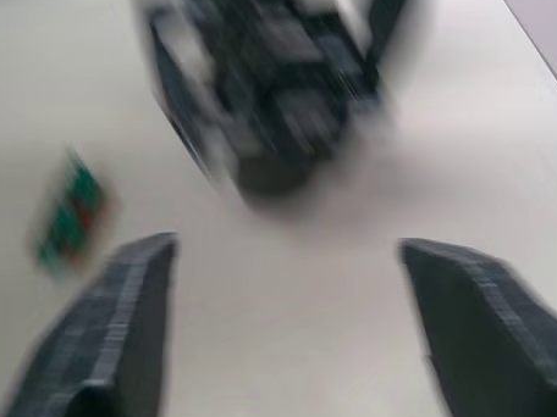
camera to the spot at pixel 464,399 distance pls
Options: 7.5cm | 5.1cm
7.5cm
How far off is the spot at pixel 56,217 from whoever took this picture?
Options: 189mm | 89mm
189mm
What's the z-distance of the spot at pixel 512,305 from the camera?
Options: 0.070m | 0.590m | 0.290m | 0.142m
0.070m
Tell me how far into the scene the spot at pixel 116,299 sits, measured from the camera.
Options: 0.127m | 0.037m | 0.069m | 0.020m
0.069m
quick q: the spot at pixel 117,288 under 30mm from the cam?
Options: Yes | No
No
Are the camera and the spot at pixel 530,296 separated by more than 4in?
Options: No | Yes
No
